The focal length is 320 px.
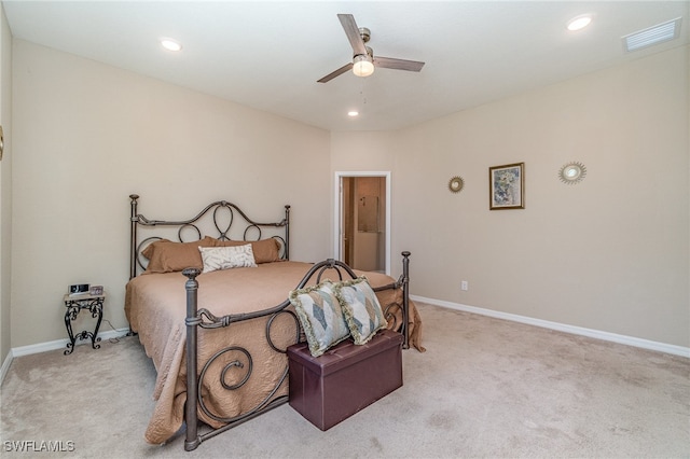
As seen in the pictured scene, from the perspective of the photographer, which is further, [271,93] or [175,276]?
[271,93]

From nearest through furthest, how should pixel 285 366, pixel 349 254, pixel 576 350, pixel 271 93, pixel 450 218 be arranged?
pixel 285 366, pixel 576 350, pixel 271 93, pixel 450 218, pixel 349 254

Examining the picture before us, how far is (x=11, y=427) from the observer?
178 cm

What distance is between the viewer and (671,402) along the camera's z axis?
209cm

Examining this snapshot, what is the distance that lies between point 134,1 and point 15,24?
1149 mm

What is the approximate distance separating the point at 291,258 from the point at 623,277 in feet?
12.7

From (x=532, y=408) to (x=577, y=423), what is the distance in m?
0.23

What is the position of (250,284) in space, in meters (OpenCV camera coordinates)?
(-0.73, 0.43, 2.49)

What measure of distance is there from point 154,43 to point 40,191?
5.36 feet

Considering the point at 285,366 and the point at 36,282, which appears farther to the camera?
the point at 36,282

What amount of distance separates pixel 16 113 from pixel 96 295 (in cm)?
167

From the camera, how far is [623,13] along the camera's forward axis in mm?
2361

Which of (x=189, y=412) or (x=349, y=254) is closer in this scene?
(x=189, y=412)

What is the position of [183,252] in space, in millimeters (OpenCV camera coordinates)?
(-1664, 239, 3338)

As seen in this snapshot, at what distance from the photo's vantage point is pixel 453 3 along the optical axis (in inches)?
88.5

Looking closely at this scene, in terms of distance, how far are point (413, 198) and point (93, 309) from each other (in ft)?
13.4

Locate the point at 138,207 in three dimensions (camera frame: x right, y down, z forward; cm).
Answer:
(-215, -23, 336)

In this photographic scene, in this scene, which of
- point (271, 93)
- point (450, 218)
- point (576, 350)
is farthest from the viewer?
point (450, 218)

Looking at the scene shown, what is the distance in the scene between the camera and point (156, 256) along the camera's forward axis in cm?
323

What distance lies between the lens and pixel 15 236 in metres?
2.71

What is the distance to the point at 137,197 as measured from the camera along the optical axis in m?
3.29

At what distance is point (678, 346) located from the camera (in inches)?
113

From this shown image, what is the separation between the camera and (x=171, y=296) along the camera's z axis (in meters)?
2.18
